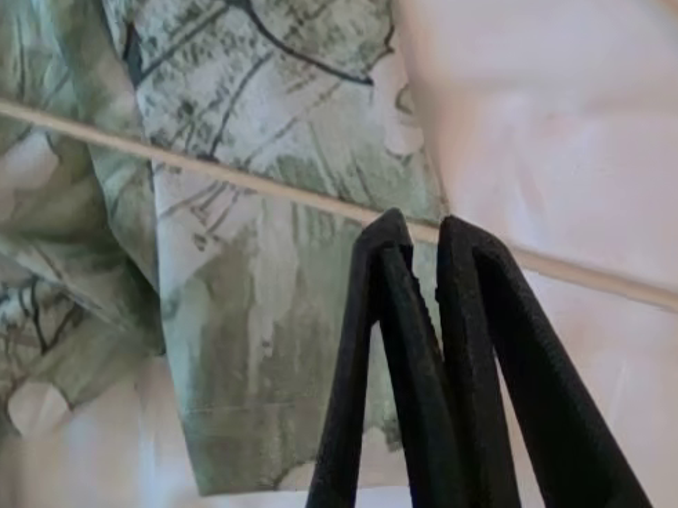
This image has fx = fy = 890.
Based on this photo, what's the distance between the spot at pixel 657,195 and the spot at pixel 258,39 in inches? about 4.4 inches
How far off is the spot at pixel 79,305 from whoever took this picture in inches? about 11.4 inches
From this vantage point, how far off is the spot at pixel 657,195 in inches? about 9.1 inches
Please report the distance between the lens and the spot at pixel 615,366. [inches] about 9.8 inches
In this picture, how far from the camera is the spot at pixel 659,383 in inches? about 9.6 inches
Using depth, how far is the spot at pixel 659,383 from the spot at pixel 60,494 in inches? about 9.4 inches
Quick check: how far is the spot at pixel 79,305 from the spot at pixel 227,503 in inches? about 3.5 inches
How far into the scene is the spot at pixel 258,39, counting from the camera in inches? about 9.3 inches
